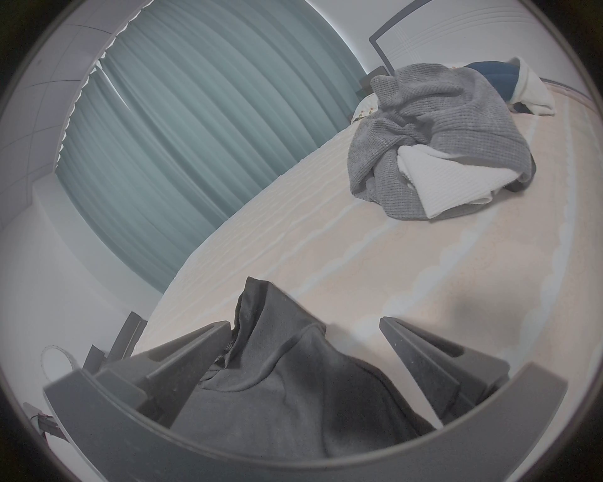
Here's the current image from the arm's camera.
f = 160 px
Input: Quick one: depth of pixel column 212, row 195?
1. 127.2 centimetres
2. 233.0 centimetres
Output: 1
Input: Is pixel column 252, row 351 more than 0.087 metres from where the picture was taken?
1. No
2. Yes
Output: 2
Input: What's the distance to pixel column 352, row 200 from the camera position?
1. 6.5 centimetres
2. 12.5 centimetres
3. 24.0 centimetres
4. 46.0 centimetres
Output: 3
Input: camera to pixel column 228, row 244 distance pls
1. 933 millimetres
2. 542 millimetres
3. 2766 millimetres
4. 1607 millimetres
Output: 2
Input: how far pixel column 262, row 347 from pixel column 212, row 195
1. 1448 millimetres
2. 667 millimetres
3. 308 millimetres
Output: 1
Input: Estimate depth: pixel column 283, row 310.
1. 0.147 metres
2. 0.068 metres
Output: 1
